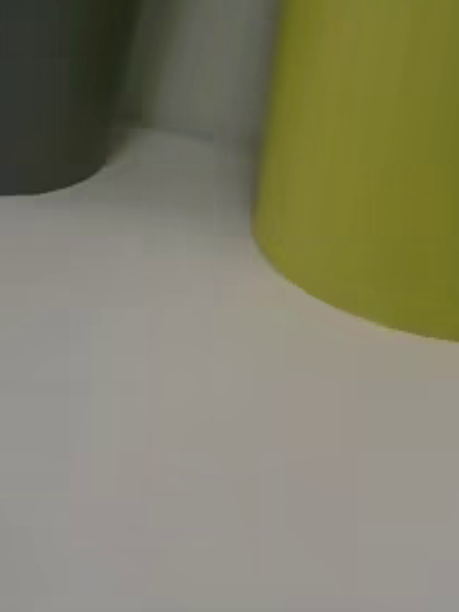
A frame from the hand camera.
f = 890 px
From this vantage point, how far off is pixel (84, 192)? 0.454 metres
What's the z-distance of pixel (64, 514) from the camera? 0.254 metres
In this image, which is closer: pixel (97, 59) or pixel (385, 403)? pixel (385, 403)
